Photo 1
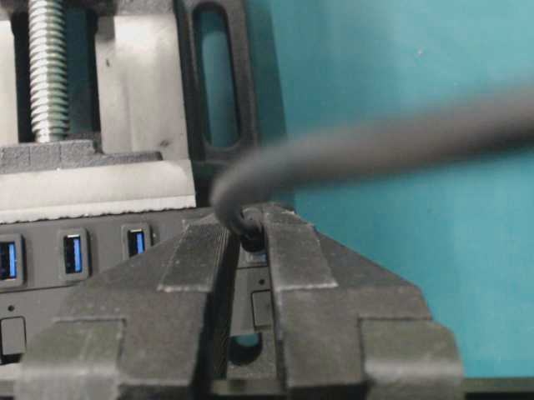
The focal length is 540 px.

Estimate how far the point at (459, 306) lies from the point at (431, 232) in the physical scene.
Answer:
around 3.7cm
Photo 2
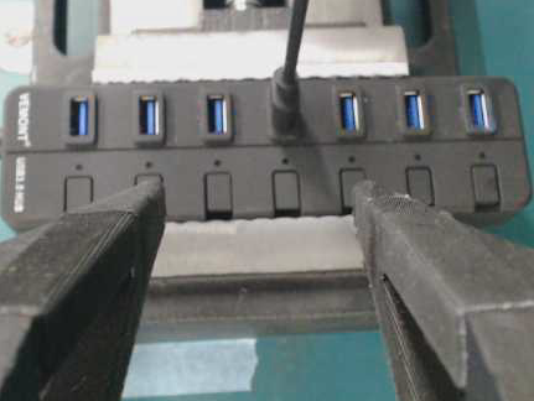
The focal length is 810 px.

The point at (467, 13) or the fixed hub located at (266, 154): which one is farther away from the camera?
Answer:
the point at (467, 13)
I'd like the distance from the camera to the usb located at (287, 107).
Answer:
around 23.4cm
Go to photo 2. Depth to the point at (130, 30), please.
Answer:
around 28.4cm
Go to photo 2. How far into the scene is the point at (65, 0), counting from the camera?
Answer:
around 31.8cm
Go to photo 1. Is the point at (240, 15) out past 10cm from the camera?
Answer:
yep
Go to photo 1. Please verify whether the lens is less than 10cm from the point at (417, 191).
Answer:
nope
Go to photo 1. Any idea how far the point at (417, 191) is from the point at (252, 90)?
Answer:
around 9.2cm
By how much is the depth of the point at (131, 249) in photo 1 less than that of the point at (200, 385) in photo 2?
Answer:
9.7cm
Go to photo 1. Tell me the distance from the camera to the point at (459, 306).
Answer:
around 25.3cm
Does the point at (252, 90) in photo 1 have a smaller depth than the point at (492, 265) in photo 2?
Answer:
nope
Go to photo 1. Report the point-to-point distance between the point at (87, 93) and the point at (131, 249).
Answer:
around 8.3cm
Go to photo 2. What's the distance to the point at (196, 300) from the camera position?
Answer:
around 24.4cm
